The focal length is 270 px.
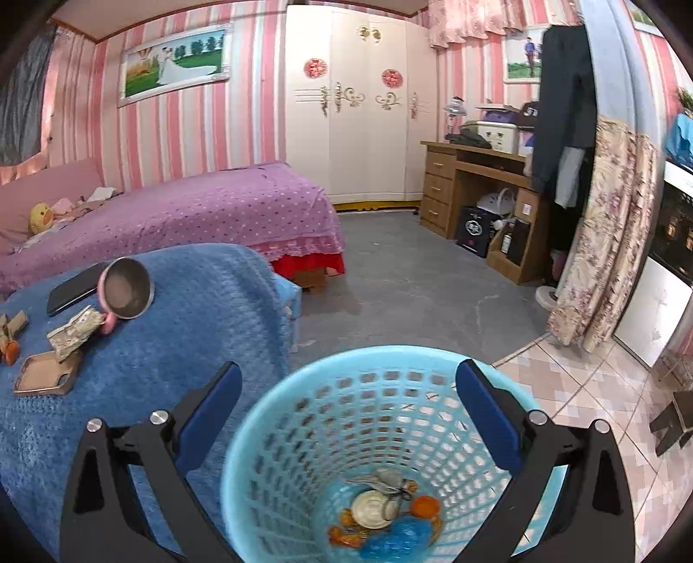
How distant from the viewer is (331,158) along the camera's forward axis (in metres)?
2.210

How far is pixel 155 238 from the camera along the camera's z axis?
822mm

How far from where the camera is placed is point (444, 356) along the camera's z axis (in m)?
0.228

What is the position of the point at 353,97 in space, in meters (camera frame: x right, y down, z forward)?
(0.057, -1.689, 1.978)

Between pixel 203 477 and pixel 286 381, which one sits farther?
pixel 286 381

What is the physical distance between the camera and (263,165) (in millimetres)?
2180

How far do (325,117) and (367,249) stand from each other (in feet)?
4.316

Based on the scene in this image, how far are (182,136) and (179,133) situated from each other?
0.050 m

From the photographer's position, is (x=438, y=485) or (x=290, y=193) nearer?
(x=438, y=485)

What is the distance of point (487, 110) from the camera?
59.64 inches

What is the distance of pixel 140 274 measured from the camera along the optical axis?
0.276 m

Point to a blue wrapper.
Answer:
(403, 535)

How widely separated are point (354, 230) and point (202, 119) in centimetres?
202.2

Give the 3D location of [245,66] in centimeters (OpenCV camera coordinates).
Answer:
(-105.6, -227.0, 192.9)

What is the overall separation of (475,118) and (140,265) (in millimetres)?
2563

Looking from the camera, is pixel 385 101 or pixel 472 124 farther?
pixel 385 101

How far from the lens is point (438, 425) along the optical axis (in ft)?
0.832

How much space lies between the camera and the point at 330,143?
2.136m

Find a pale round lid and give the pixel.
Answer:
[370, 511]
